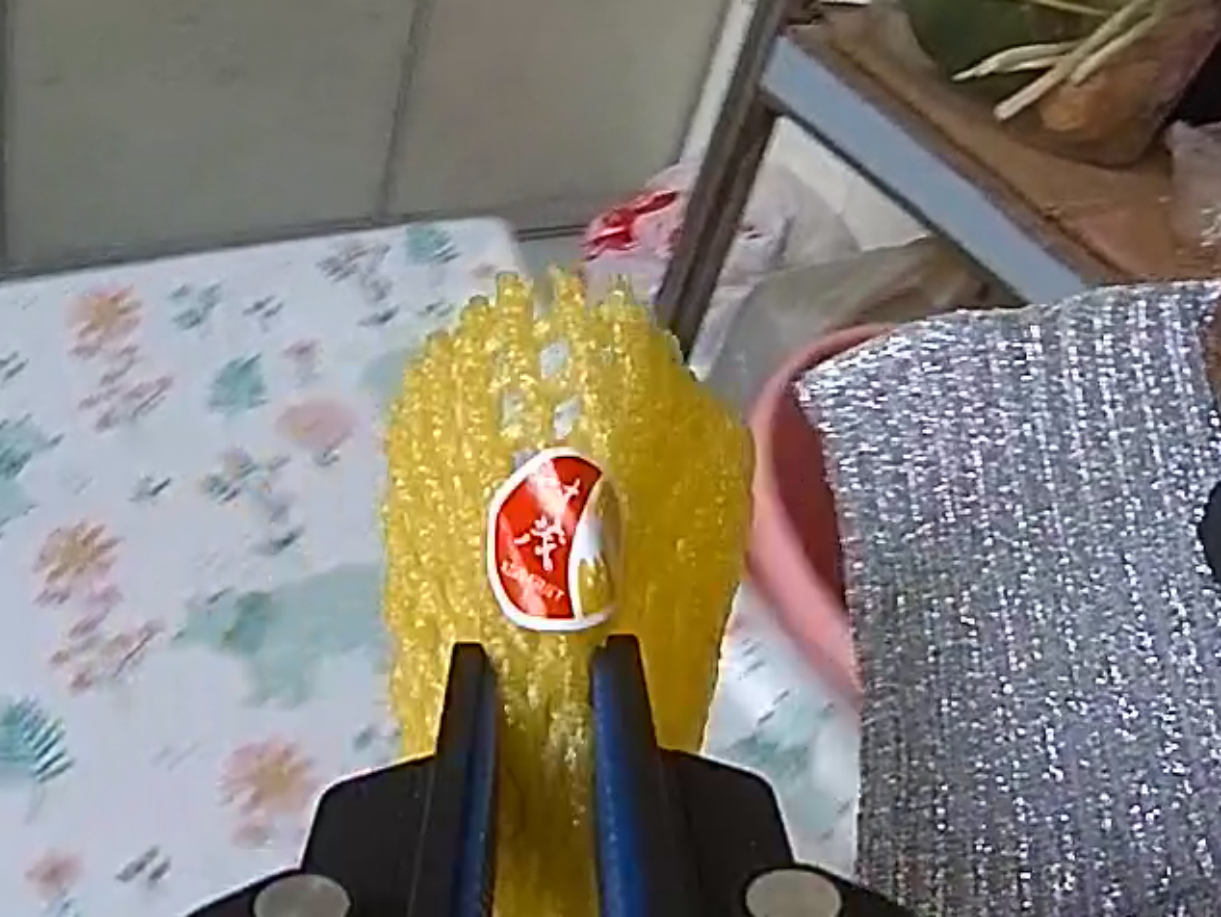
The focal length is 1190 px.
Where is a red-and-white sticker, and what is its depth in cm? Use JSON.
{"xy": [551, 528], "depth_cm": 12.2}
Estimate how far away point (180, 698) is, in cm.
26.8
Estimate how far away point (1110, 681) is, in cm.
16.1
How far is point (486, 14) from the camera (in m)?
1.109
